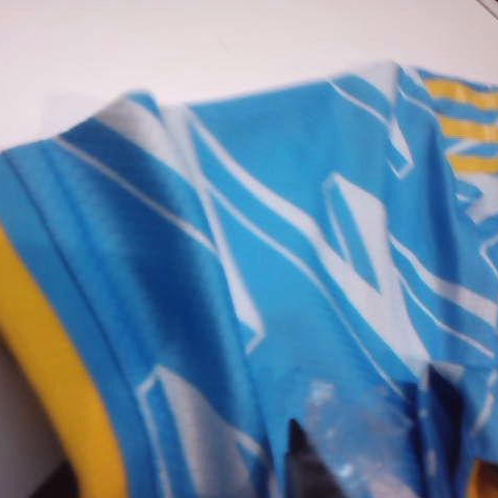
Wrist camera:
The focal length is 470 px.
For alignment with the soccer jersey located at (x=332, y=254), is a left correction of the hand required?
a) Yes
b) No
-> b
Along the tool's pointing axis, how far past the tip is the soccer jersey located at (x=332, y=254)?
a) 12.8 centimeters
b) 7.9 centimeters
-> b
